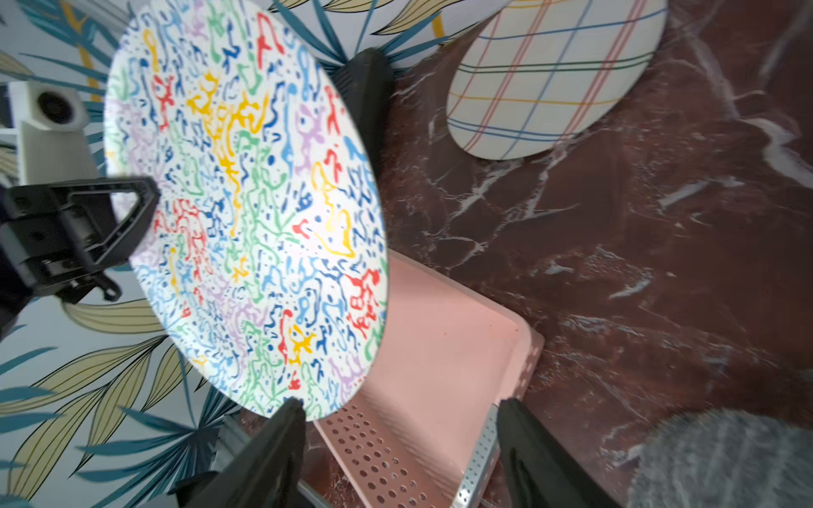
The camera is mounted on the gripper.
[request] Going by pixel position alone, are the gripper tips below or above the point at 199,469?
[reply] above
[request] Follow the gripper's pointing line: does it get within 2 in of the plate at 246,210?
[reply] no
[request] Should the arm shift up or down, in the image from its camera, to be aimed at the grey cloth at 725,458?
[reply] down
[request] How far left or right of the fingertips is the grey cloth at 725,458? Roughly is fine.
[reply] right 7 in
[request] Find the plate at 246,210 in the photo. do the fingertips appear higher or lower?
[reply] lower
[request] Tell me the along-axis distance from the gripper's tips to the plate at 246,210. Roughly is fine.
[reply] 4 in
